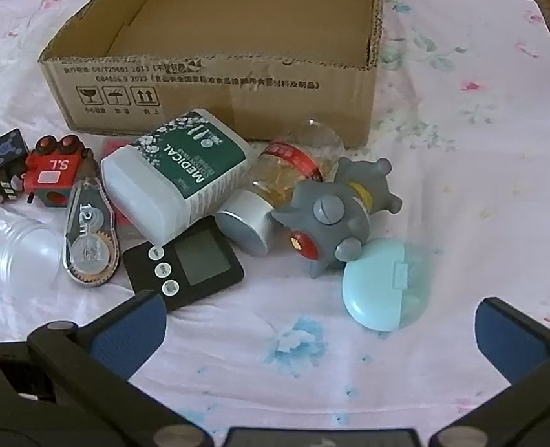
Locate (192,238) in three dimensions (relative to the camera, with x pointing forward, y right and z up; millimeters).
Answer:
(311, -54, -10)

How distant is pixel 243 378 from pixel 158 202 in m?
0.11

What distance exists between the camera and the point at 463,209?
1.049 ft

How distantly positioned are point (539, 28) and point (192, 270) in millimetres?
443

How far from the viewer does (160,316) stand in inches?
5.20

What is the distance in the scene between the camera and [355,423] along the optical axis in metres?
0.25

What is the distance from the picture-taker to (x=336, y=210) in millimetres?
268

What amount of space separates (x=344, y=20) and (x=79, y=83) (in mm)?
252

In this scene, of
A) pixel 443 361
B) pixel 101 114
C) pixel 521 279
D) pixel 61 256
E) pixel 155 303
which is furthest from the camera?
pixel 101 114

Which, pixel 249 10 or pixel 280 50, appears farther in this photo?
pixel 249 10

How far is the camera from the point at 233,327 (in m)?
0.28

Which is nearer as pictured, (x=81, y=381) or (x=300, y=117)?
(x=81, y=381)

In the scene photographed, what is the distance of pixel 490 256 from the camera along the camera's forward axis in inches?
11.70

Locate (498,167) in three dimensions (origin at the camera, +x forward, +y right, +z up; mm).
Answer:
(337, 170, 41)

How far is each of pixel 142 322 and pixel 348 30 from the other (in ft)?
1.22

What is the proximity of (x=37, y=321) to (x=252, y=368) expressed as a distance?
14.6cm

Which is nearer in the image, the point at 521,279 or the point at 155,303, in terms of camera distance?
the point at 155,303

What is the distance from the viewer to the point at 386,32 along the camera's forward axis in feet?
1.43

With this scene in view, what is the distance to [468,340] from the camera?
26.7 centimetres

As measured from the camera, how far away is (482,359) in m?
0.26

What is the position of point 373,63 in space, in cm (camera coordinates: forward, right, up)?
(29.0, 6.2, 10.2)

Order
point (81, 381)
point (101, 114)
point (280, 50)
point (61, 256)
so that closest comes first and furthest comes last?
point (81, 381) → point (61, 256) → point (101, 114) → point (280, 50)

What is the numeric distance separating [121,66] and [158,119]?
0.06m
